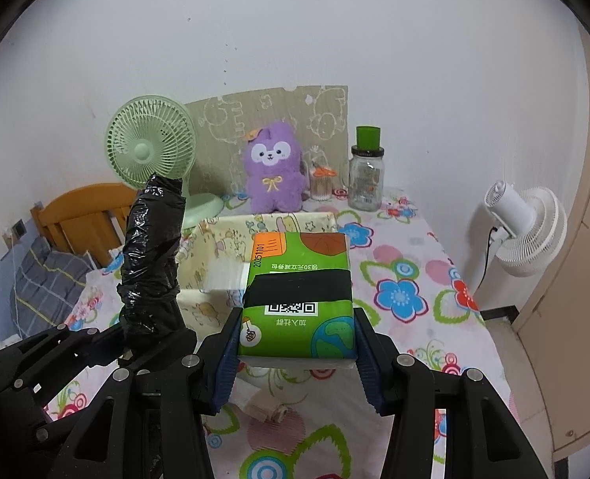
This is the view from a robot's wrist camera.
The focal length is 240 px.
**Kindly provide the distance between the spot at (x=156, y=338) and the spot at (x=467, y=113).
[A] 0.083 metres [B] 0.785 metres [C] 0.176 metres [D] 0.371 metres**
[B] 0.785 metres

**Please compute the straight-line distance between the spot at (x=501, y=231) and the spot at (x=249, y=104).
[A] 0.382 metres [B] 0.757 metres**
[B] 0.757 metres

**Give me the range from the camera to the spot at (x=501, y=231).
[A] 0.497 metres [B] 0.815 metres**
[A] 0.497 metres

**What is the depth value of the spot at (x=156, y=338)?
[A] 0.103 metres [B] 0.059 metres**
[A] 0.103 metres

**Length of the straight line joining the spot at (x=110, y=357) and the spot at (x=445, y=121)?
[A] 0.214 metres [B] 1.445 metres [C] 0.764 metres [D] 0.404 metres**
[C] 0.764 metres

**how far away is the spot at (x=249, y=104) from the camera in this shot
[A] 0.804 metres [B] 0.538 metres [C] 1.796 metres [D] 1.202 metres**
[B] 0.538 metres

